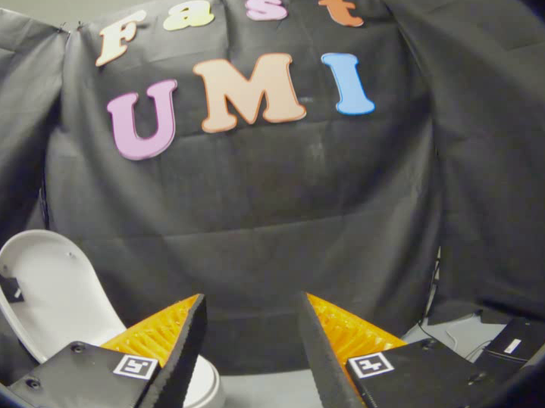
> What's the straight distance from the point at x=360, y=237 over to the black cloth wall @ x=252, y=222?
About 357 mm, straight-line.
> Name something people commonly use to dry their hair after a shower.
A towel
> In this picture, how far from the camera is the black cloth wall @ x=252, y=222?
About 765 mm.
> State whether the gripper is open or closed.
The gripper is open.
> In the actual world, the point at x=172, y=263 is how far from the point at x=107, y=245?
approx 266 mm
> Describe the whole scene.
A gripper with yellow, ribbed fingers and black-and-white square markers reaches in from the bottom of the view. Behind it hangs a dark cloth with colorful letters spelling "Fast UMI". A white object with a raised, rounded, lid-like part stands at the lower left.
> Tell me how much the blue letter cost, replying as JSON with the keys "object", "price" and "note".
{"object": "blue letter", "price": null, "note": "The price can't be told from the photo."}
